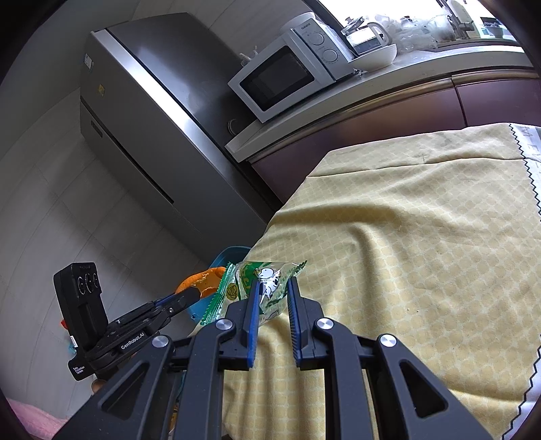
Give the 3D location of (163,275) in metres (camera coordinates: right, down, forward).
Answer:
(-0.796, 0.294, 1.353)

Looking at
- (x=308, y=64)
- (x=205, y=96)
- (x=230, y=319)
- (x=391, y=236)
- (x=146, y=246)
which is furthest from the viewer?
(x=146, y=246)

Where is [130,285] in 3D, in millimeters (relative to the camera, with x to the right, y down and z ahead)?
(-986, 352, 1176)

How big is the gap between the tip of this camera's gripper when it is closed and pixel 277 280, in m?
0.008

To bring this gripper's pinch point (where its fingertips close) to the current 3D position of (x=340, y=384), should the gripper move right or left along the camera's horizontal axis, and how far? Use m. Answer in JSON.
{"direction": "right", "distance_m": 0.018}

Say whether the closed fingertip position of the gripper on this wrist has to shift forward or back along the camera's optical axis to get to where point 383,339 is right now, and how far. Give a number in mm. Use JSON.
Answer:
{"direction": "back", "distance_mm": 68}

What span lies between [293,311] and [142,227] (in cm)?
152.5

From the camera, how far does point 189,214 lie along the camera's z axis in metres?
1.05

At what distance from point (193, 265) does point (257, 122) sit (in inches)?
45.54

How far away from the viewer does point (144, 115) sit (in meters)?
0.60

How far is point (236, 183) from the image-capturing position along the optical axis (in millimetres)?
754

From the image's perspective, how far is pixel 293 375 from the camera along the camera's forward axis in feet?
0.47

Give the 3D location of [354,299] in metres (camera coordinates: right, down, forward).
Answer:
(0.070, 0.055, 0.162)

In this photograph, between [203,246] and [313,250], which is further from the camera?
[203,246]

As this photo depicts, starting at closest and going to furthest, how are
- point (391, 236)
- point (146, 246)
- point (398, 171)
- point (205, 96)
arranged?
point (391, 236)
point (398, 171)
point (205, 96)
point (146, 246)

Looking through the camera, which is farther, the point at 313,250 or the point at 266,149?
the point at 266,149

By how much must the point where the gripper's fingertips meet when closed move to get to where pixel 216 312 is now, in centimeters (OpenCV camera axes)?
(-4.1, 2.0, 1.1)

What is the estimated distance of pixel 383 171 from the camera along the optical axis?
0.799 ft

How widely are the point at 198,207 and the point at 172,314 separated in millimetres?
840

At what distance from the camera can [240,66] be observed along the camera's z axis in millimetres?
849

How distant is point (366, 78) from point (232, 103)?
0.60m

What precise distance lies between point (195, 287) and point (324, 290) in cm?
13.7

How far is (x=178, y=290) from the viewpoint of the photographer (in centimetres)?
21.4

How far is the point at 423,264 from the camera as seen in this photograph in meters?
0.14

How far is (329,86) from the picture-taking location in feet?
1.89

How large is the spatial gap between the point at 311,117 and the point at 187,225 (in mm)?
942

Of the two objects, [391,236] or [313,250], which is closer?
[391,236]
